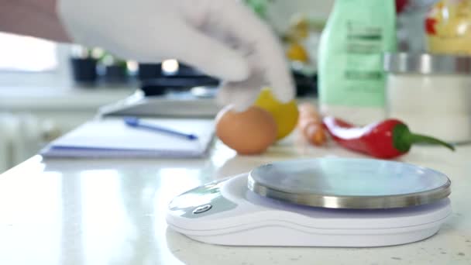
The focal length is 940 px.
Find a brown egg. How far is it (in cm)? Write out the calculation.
Location: (246, 129)
Endpoints: (216, 125), (276, 135)
Apparent span = sqrt((276 - 216)^2 + (135 - 125)^2) = 61 px
True span: about 6.0 cm
Depth = focal length * true span / apparent span = 940 * 6.0 / 61 = 92.5 cm
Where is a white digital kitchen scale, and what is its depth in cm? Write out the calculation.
Location: (315, 204)
Endpoints: (169, 211), (448, 200)
Apparent span = sqrt((448 - 169)^2 + (211 - 200)^2) = 279 px
True span: about 19.9 cm
Depth = focal length * true span / apparent span = 940 * 19.9 / 279 = 67.0 cm
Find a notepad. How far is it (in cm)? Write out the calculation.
Location: (133, 139)
Endpoints: (40, 152), (212, 136)
Apparent span = sqrt((212 - 40)^2 + (152 - 136)^2) = 173 px
True span: about 17.8 cm
Depth = focal length * true span / apparent span = 940 * 17.8 / 173 = 96.7 cm
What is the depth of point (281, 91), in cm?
89.4
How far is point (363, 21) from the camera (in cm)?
110.7
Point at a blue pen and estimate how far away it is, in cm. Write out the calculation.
Location: (156, 129)
Endpoints: (124, 119), (197, 139)
Apparent span = sqrt((197 - 124)^2 + (139 - 119)^2) = 76 px
True span: about 8.7 cm
Depth = focal length * true span / apparent span = 940 * 8.7 / 76 = 107.6 cm
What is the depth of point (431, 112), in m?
1.006
